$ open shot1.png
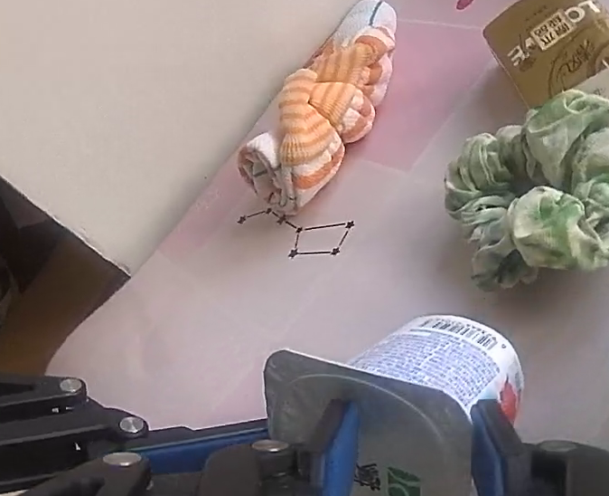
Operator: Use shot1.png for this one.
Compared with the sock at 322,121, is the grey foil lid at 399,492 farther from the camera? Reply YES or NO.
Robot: NO.
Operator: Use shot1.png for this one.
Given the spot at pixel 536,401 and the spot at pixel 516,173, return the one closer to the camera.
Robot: It looks like the spot at pixel 536,401 is nearer.
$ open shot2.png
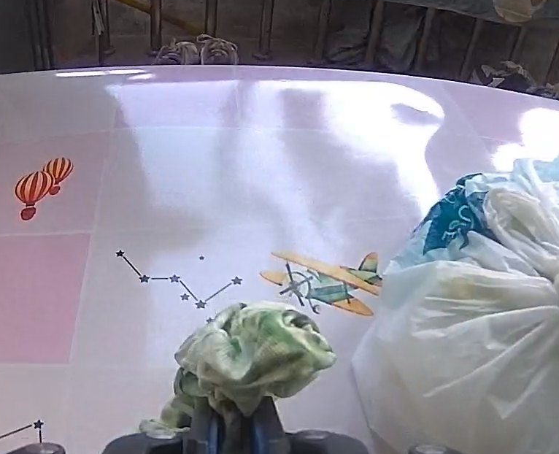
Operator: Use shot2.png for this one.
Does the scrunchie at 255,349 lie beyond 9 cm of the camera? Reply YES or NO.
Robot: YES.
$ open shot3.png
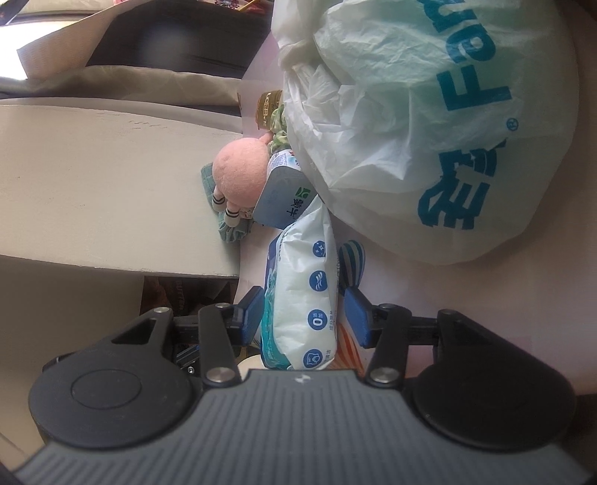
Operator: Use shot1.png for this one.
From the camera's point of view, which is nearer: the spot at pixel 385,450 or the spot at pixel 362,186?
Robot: The spot at pixel 385,450 sits closer.
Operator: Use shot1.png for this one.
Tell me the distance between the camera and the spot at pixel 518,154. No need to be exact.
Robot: Looks like 26 cm.
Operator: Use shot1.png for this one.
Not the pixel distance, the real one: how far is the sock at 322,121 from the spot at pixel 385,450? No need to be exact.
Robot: Around 22 cm.
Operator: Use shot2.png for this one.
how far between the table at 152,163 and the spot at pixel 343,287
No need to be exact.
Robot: It comes to 16 cm.
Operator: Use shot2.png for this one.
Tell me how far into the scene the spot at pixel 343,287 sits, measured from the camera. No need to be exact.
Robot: Roughly 31 cm.
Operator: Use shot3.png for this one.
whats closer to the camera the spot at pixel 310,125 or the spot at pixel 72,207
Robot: That's the spot at pixel 310,125.
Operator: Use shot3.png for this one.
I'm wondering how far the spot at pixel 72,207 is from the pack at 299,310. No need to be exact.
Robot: 45 cm or so.
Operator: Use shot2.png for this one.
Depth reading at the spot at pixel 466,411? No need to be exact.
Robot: Around 19 cm.
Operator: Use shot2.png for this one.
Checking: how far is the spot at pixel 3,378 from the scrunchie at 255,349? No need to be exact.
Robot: Estimated: 18 cm.
